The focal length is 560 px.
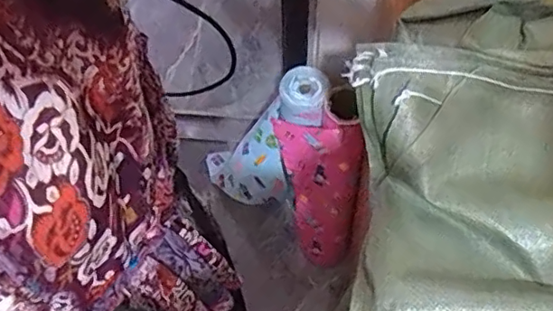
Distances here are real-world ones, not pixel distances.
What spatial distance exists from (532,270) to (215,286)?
346 mm

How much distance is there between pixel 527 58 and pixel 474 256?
236 mm

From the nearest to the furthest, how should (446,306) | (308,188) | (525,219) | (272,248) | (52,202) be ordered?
(52,202)
(446,306)
(525,219)
(308,188)
(272,248)

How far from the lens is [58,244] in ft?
0.905

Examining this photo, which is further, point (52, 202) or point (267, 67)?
point (267, 67)

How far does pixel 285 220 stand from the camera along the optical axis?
4.699 ft

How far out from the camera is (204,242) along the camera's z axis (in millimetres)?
579

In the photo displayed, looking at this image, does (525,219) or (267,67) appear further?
(267,67)

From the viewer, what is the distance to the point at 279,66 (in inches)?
69.01

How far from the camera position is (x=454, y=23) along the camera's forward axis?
0.671 meters

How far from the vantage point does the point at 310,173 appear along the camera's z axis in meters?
1.251

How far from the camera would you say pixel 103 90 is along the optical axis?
29.2 centimetres

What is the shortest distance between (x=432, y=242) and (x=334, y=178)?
557mm

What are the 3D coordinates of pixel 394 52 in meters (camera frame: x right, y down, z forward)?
(0.136, -0.119, 0.647)

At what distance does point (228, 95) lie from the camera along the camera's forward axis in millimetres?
1726

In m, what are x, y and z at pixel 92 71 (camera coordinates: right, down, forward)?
(-0.093, -0.042, 0.282)

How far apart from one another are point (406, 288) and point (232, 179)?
2.899 feet

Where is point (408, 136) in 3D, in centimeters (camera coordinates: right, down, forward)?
(15.3, -2.1, 64.7)

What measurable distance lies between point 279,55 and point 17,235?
5.095 feet

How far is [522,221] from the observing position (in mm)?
609

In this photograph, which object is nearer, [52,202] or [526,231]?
[52,202]

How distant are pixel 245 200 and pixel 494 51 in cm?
86.7

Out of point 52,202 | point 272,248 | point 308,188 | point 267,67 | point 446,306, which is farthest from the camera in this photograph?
point 267,67
